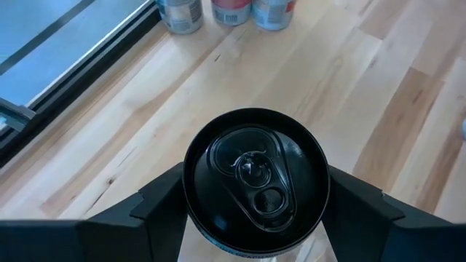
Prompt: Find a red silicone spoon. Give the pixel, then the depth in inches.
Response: can't see any red silicone spoon

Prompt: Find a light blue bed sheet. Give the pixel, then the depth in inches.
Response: not found

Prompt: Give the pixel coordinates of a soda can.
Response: (254, 179)

